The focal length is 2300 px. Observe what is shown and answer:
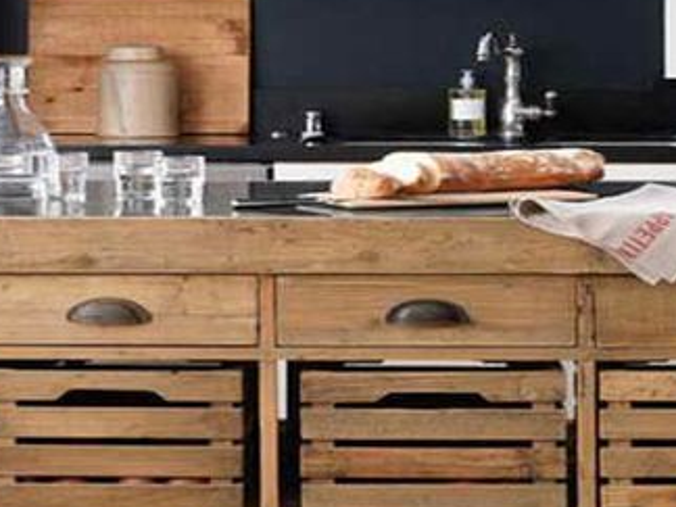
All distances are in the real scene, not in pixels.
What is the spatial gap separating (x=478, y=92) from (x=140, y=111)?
94 centimetres

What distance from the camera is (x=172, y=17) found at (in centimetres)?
651

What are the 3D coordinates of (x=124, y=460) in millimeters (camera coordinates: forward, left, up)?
(3642, 339, -328)

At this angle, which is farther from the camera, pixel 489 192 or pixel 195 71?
pixel 195 71

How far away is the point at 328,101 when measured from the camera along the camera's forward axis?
6.55 metres

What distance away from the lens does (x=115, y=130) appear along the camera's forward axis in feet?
20.8

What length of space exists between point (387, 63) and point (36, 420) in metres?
3.06

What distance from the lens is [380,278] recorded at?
3610 millimetres

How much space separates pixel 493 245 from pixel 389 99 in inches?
117

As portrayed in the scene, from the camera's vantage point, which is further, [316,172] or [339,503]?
[316,172]

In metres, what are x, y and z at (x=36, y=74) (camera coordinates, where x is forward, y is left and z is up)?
(6.51, 0.86, 0.51)

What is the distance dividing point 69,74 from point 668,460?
10.6 ft

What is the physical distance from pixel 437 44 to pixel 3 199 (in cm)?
278

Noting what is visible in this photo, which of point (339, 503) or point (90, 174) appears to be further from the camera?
point (90, 174)

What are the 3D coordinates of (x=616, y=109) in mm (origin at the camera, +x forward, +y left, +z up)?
(6505, -787, 407)

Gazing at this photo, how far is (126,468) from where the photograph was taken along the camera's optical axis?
11.9 feet

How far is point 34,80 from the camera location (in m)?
6.50

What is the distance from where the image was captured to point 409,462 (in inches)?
144

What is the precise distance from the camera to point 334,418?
12.0ft

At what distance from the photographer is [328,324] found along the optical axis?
11.8 ft

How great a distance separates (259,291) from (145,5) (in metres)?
3.03
